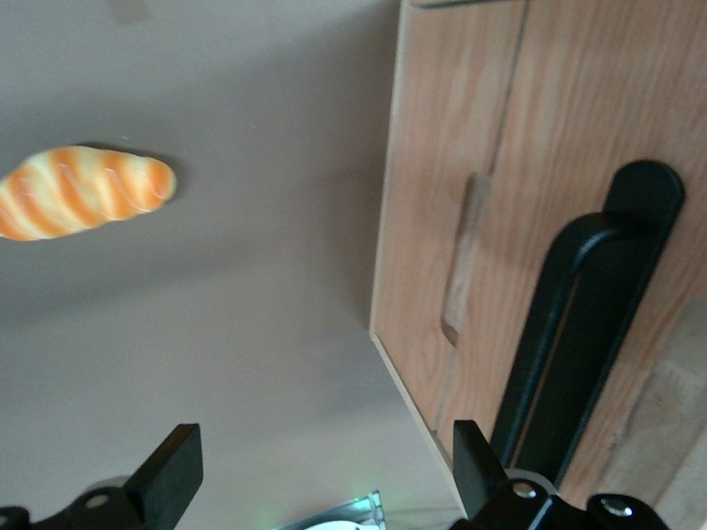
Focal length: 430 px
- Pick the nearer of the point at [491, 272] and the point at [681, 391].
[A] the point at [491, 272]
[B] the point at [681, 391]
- [B] the point at [681, 391]
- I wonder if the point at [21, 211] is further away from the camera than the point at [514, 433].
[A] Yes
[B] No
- [A] Yes
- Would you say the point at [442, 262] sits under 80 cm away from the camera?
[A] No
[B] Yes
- [B] Yes
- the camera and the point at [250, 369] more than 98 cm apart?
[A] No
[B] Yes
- [A] No
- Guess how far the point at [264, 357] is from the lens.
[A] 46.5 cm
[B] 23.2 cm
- [A] 46.5 cm
